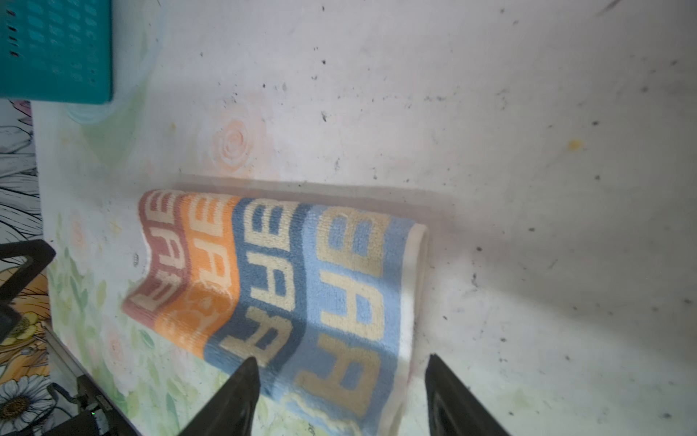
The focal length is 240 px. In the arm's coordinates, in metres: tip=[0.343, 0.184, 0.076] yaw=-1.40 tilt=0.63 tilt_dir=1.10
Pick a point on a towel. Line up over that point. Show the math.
Towel: pixel (289, 283)
Spot straight below the gripper: (382, 319)
Offset right in the picture ≈ -0.064 m
Offset up in the picture ≈ 0.010 m
Picture right, in the arm's axes = (cos(yaw), sin(yaw)) = (cos(-1.40), sin(-1.40)) = (0.170, -0.985)
Picture up, in the arm's axes = (-sin(yaw), cos(yaw)) = (0.985, 0.170)
Move = offset right × picture right + offset up × picture up = -0.064 × (0.170, -0.985) + 0.010 × (0.985, 0.170) = (-0.001, 0.065) m
New position = tip + move = (0.343, 0.184) + (-0.001, 0.065) = (0.342, 0.249) m
Length of the move = √((-0.001)² + 0.065²) = 0.065 m
Lined up before the move (within 0.02 m)? 0.065 ≥ 0.02, so no
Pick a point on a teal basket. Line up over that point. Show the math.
Teal basket: pixel (56, 33)
Spot straight below the gripper: (382, 319)
Offset right in the picture ≈ -0.312 m
Offset up in the picture ≈ 0.211 m
Picture right, in the arm's axes = (cos(yaw), sin(yaw)) = (cos(-1.40), sin(-1.40)) = (0.170, -0.985)
Picture up, in the arm's axes = (-sin(yaw), cos(yaw)) = (0.985, 0.170)
Move = offset right × picture right + offset up × picture up = -0.312 × (0.170, -0.985) + 0.211 × (0.985, 0.170) = (0.155, 0.343) m
New position = tip + move = (0.343, 0.184) + (0.155, 0.343) = (0.498, 0.527) m
Length of the move = √(0.155² + 0.343²) = 0.376 m
Lined up before the move (within 0.02 m)? 0.376 ≥ 0.02, so no
